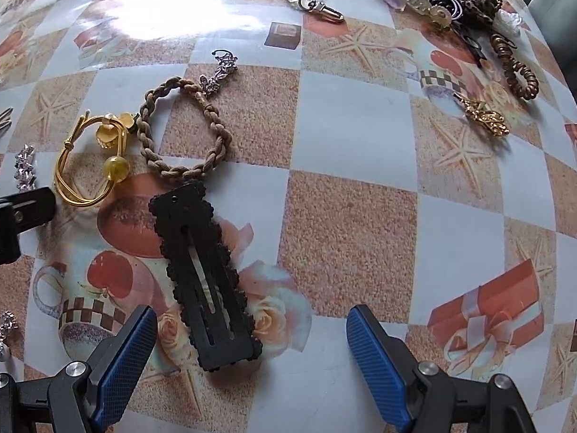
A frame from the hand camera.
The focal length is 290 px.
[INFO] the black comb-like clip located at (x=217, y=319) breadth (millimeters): 27
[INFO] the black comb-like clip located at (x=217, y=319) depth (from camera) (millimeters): 114
